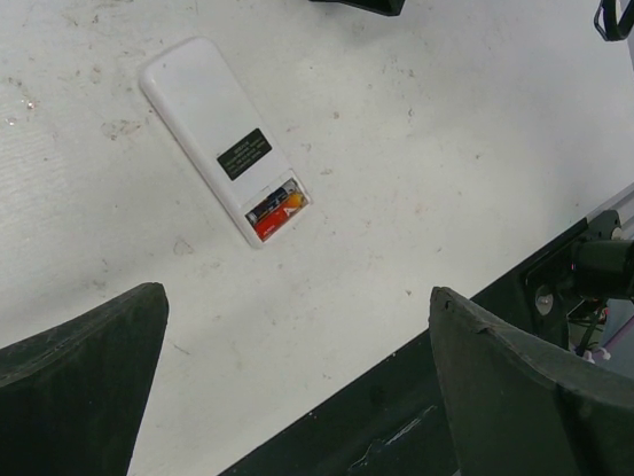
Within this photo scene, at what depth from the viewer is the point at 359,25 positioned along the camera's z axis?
15.35 inches

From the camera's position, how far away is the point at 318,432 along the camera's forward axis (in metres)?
0.364

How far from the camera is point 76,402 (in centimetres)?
9.4

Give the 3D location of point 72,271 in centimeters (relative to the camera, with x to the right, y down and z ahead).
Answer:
(-13.7, 1.9, 27.6)

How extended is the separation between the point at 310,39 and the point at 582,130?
14.55 inches

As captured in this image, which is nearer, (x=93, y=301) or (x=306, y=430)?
(x=93, y=301)

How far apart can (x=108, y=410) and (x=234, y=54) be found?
275 mm

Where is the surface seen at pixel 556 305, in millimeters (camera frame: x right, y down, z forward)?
(254, 72, 527)

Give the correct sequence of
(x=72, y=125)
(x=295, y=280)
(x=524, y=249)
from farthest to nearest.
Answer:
(x=524, y=249)
(x=295, y=280)
(x=72, y=125)

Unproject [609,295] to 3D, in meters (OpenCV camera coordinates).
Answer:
(0.302, 0.059, 0.512)

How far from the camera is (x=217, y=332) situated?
0.323m

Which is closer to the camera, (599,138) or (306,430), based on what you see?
(306,430)

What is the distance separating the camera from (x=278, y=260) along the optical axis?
34.8 centimetres

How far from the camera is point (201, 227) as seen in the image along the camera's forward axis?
0.318 metres

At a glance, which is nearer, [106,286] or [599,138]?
[106,286]

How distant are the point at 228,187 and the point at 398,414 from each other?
0.773 ft

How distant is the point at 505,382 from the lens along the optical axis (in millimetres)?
90

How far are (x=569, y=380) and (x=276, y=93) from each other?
30.7 centimetres

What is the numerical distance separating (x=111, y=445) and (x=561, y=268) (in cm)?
51.7

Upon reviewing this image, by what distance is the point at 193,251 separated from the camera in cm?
31.5

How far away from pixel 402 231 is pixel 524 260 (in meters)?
0.168

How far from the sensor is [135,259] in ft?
0.969

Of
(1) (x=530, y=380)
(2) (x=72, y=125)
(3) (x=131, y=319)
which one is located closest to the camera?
(1) (x=530, y=380)
